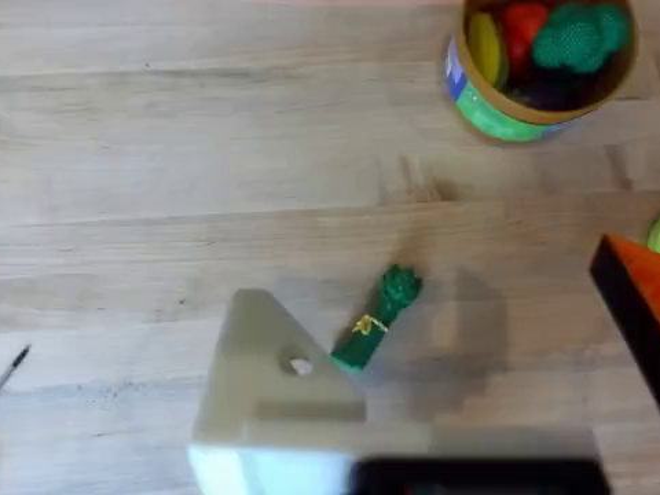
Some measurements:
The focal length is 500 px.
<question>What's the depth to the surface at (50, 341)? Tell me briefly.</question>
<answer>The surface at (50, 341) appears at a camera distance of 43.0 cm.</answer>
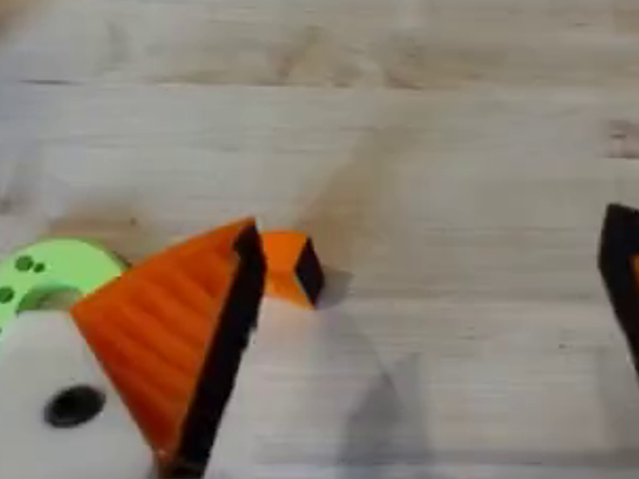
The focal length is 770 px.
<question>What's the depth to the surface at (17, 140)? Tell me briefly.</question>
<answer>The surface at (17, 140) appears at a camera distance of 50.2 cm.</answer>
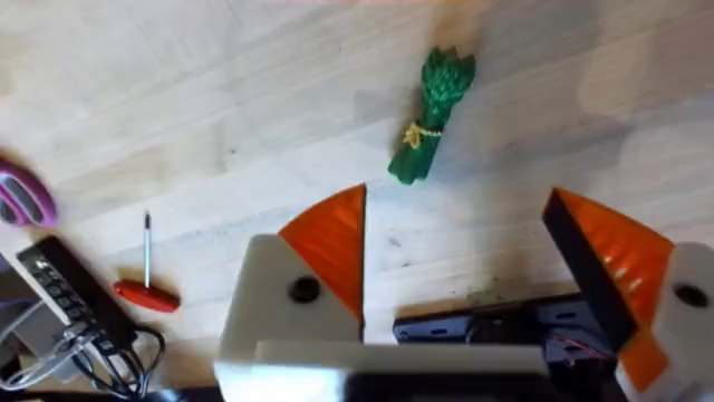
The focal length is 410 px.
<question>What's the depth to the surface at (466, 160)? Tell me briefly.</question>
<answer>The surface at (466, 160) appears at a camera distance of 30.6 cm.</answer>
